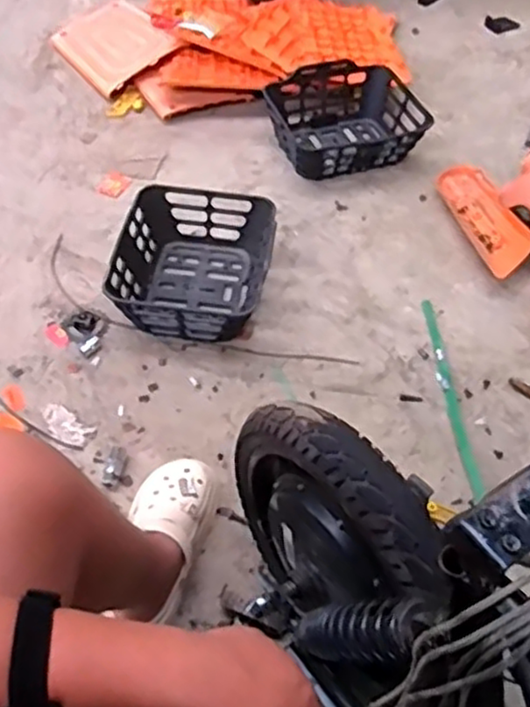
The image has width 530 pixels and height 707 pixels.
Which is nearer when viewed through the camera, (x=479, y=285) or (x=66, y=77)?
(x=479, y=285)

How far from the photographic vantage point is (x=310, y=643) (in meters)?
0.62

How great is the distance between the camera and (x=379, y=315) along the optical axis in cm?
139.1

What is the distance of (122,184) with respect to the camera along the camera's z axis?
1637 mm

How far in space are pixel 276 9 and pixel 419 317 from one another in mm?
1087

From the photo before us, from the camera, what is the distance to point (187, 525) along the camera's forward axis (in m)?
0.96

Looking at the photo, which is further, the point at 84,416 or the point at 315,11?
the point at 315,11

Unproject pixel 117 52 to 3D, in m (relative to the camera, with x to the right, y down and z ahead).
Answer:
(-0.414, -0.841, 1.975)

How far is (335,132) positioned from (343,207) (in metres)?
0.32

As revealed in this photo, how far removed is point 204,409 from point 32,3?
1.78 metres

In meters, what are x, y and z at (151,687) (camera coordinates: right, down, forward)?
(-0.068, 0.200, 0.389)

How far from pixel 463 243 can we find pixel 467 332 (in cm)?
29.0

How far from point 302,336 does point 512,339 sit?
422 millimetres

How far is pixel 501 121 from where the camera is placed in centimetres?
190.4

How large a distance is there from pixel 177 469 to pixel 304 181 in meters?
0.89

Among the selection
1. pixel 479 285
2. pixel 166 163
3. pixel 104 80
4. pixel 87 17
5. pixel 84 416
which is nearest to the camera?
pixel 84 416

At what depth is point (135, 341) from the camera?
50.88 inches

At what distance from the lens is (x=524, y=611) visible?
32.5cm

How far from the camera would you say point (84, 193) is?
63.61 inches

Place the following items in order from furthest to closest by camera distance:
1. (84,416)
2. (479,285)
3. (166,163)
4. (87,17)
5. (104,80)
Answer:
1. (87,17)
2. (104,80)
3. (166,163)
4. (479,285)
5. (84,416)

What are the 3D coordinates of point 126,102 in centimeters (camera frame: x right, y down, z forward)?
(-36.8, -66.3, 185.6)

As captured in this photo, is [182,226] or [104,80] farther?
[104,80]

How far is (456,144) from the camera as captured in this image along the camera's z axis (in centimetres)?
184.5
